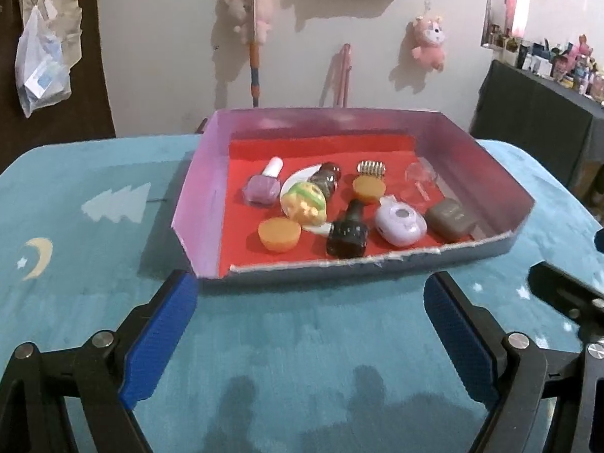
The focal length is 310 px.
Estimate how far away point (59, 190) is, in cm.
33.4
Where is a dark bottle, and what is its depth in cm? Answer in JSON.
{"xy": [348, 233], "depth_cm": 27.1}
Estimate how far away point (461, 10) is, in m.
1.154
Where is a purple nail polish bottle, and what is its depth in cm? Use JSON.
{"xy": [261, 187], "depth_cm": 32.8}
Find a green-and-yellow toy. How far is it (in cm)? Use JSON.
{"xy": [305, 203], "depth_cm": 28.8}
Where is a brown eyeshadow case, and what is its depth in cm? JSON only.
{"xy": [451, 218], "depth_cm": 29.6}
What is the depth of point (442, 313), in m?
0.092
